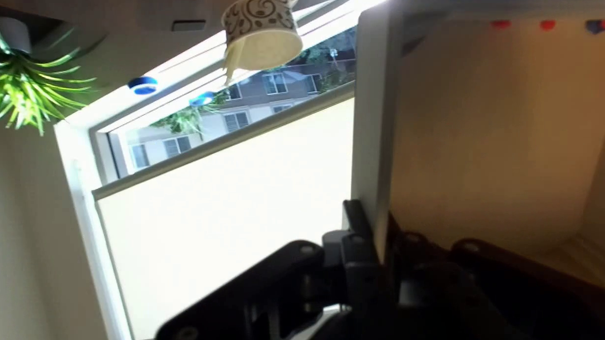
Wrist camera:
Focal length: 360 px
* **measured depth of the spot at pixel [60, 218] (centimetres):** 109.1
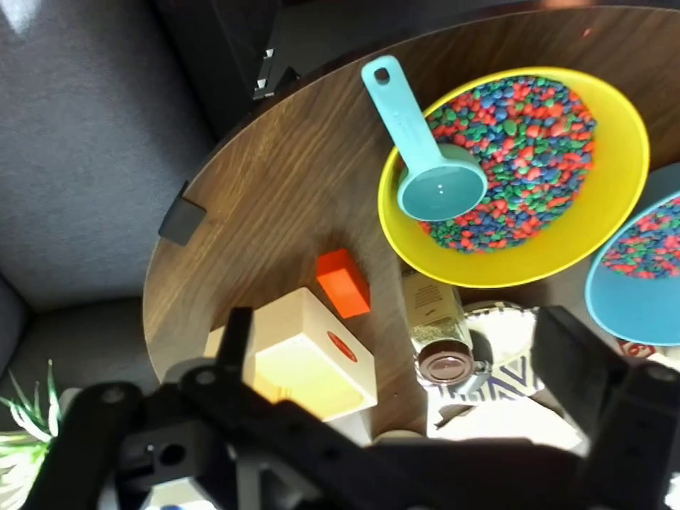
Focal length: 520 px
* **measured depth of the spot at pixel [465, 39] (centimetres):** 36.6
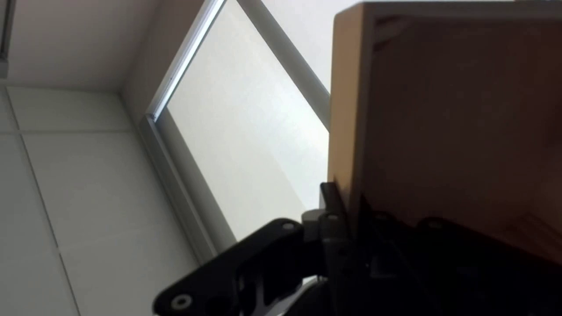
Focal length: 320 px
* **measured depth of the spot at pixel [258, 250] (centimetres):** 10.4
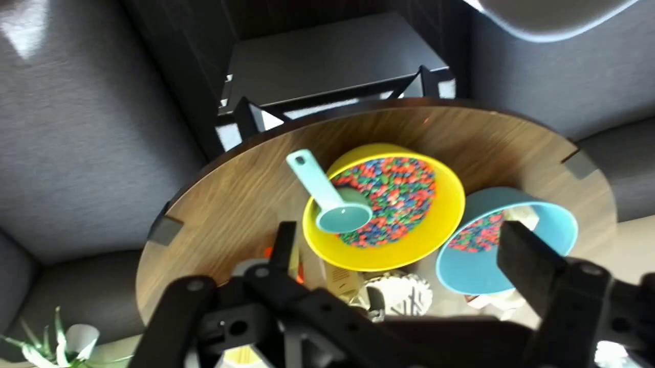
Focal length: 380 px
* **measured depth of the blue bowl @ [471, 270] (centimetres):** 57.0
